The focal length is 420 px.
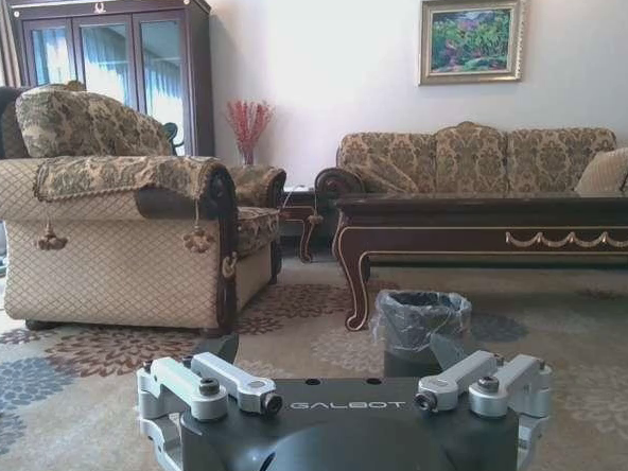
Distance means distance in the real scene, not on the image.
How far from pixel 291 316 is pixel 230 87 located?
8.444 feet

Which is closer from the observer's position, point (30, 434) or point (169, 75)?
point (30, 434)

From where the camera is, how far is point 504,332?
1.580m

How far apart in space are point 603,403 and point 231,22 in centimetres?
371.1

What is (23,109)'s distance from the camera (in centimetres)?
150.8

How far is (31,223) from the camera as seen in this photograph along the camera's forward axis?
1.560 meters

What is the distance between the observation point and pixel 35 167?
4.664 ft

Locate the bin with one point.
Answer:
(423,330)

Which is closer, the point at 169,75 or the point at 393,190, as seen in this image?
the point at 393,190

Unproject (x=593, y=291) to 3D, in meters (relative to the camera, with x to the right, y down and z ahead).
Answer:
(1.433, 0.286, 2.124)

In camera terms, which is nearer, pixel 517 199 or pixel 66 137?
pixel 517 199

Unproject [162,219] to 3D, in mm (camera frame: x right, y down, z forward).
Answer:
(-511, -55, 1412)

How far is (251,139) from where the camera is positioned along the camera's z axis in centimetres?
357.6

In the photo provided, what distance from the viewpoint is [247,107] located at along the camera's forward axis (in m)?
3.678

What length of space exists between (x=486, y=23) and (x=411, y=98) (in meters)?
0.794

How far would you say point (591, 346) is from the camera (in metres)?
1.438

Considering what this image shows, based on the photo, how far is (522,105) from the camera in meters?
3.393

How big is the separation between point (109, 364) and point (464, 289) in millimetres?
1715
